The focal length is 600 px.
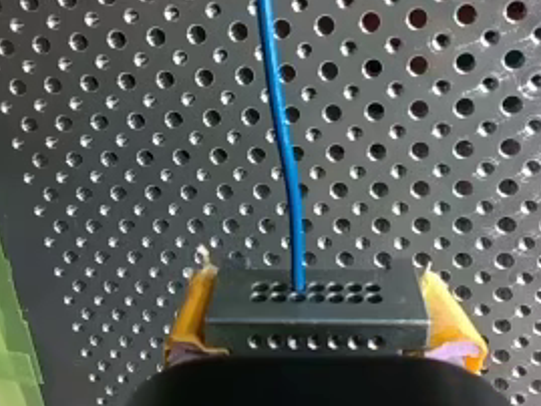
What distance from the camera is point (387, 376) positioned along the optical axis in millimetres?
81

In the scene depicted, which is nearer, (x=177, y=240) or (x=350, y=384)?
(x=350, y=384)

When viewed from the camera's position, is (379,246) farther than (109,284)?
No

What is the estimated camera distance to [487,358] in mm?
326

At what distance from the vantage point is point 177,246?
340 millimetres

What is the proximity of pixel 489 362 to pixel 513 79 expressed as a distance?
0.158 m

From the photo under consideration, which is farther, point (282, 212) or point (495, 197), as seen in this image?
point (282, 212)

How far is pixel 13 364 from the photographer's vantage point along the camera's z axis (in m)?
0.414

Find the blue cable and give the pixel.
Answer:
[280, 129]

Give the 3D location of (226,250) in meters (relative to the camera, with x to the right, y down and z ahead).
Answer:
(-0.024, 0.026, 0.334)

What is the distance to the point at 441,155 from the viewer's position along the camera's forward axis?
11.09 inches

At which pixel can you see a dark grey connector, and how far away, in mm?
[352, 328], 104 mm

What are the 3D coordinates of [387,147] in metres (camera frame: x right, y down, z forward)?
(0.056, -0.026, 0.286)

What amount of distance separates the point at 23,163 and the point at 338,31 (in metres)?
0.187

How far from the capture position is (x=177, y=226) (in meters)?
0.334

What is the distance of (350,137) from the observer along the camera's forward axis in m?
0.289

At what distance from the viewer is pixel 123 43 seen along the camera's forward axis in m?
0.300

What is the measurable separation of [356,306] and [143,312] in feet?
0.916

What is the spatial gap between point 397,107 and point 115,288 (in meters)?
0.199
